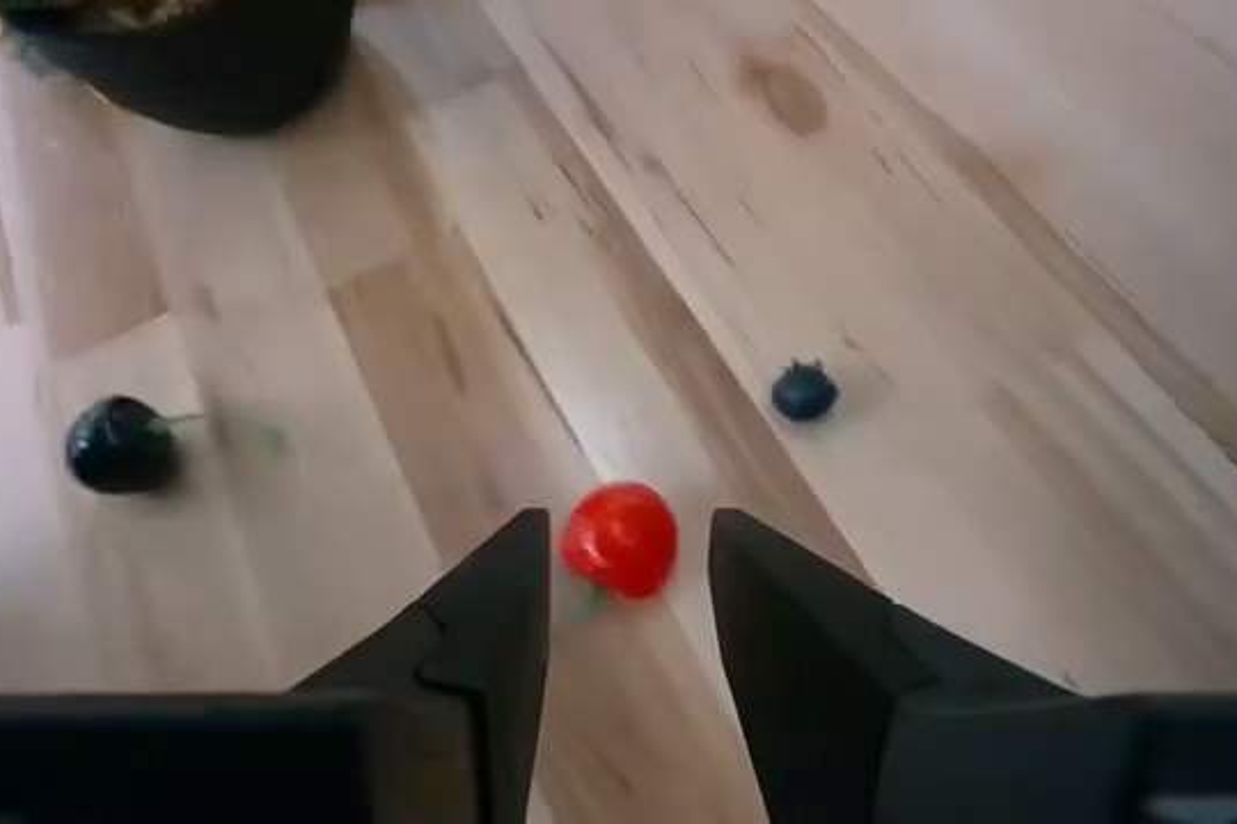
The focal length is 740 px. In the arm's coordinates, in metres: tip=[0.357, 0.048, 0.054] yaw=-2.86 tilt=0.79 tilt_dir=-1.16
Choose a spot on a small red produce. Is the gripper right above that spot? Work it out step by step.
Small red produce: pixel (619, 539)
Where the gripper would land: (659, 623)
Offset right in the picture ≈ -0.007 m
Offset up in the picture ≈ 0.016 m
Picture right, in the arm's axes = (cos(yaw), sin(yaw)) = (cos(-2.86), sin(-2.86)) = (-0.961, -0.278)
Picture up, in the arm's axes = (-sin(yaw), cos(yaw)) = (0.278, -0.961)
Move = offset right · picture right + offset up · picture up = -0.007 · (-0.961, -0.278) + 0.016 · (0.278, -0.961) = (0.011, -0.013) m
Goal = tip + move = (0.357, 0.048) + (0.011, -0.013) = (0.368, 0.035) m
Distance to move = √(0.011² + (-0.013)²) = 0.017 m
Lined up (within 0.02 m)? 0.017 < 0.02, so yes
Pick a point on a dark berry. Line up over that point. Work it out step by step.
Dark berry: pixel (805, 392)
Where the gripper would land: (659, 623)
Offset right in the picture ≈ 0.038 m
Offset up in the picture ≈ 0.052 m
Picture right, in the arm's axes = (cos(yaw), sin(yaw)) = (cos(-2.86), sin(-2.86)) = (-0.961, -0.278)
Picture up, in the arm's axes = (-sin(yaw), cos(yaw)) = (0.278, -0.961)
Move = offset right · picture right + offset up · picture up = 0.038 · (-0.961, -0.278) + 0.052 · (0.278, -0.961) = (-0.022, -0.061) m
Goal = tip + move = (0.357, 0.048) + (-0.022, -0.061) = (0.335, -0.013) m
Distance to move = √((-0.022)² + (-0.061)²) = 0.065 m
Lined up to begin with (within 0.02 m)? 0.065 ≥ 0.02, so no
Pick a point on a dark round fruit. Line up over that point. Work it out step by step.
Dark round fruit: pixel (120, 447)
Where the gripper would land: (659, 623)
Offset right in the picture ≈ -0.132 m
Offset up in the picture ≈ 0.042 m
Picture right, in the arm's axes = (cos(yaw), sin(yaw)) = (cos(-2.86), sin(-2.86)) = (-0.961, -0.278)
Picture up, in the arm's axes = (-sin(yaw), cos(yaw)) = (0.278, -0.961)
Move = offset right · picture right + offset up · picture up = -0.132 · (-0.961, -0.278) + 0.042 · (0.278, -0.961) = (0.139, -0.004) m
Goal = tip + move = (0.357, 0.048) + (0.139, -0.004) = (0.496, 0.044) m
Distance to move = √(0.139² + (-0.004)²) = 0.139 m
Lined up to begin with (within 0.02 m)? 0.139 ≥ 0.02, so no
